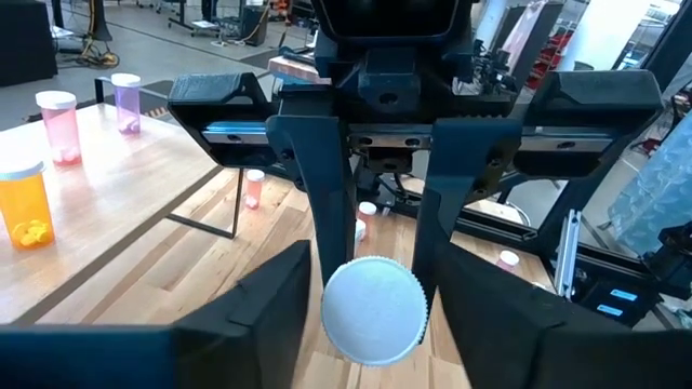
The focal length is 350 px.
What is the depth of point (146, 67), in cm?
357.1
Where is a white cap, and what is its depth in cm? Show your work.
Location: (372, 308)
Endpoints: (374, 256), (374, 365)
Span in pixels = 365 - 256 = 109 px
Actual span: about 2.7 cm
Depth = focal length * actual span / span in pixels = 350 * 2.7 / 109 = 8.7 cm
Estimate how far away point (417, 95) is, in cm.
13.4
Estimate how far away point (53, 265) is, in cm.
22.9
